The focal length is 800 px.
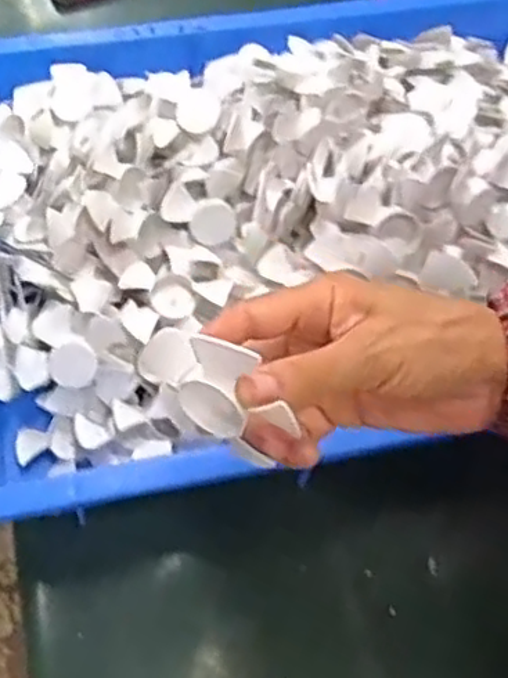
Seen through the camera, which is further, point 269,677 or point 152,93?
point 152,93

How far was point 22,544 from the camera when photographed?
506 mm

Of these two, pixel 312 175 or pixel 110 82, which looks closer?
pixel 312 175

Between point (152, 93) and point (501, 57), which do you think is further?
point (501, 57)

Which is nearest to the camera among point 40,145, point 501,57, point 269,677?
point 269,677

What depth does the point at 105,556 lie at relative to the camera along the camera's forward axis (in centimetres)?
50.6

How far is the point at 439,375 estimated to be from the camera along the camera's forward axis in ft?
1.14

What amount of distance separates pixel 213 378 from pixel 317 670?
0.25 meters

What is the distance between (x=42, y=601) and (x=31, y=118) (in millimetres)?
324

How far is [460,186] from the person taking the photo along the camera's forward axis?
0.53 meters

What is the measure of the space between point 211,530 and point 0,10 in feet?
1.73

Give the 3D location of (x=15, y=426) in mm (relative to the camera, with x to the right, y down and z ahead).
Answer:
(-157, 58, 533)

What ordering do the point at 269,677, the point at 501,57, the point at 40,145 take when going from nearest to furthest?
1. the point at 269,677
2. the point at 40,145
3. the point at 501,57

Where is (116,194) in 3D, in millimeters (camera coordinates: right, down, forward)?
(-92, -97, 527)

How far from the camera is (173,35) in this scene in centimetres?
62.8

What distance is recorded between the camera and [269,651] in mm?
504

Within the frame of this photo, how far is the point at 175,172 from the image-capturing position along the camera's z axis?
55.1 cm

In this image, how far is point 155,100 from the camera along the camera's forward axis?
21.80 inches

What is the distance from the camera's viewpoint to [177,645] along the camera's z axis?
0.50 m

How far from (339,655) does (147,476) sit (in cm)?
15.7

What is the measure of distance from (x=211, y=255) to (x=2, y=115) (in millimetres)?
199

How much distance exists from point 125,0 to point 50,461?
473 millimetres

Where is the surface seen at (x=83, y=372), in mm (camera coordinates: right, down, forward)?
(-109, 21, 514)
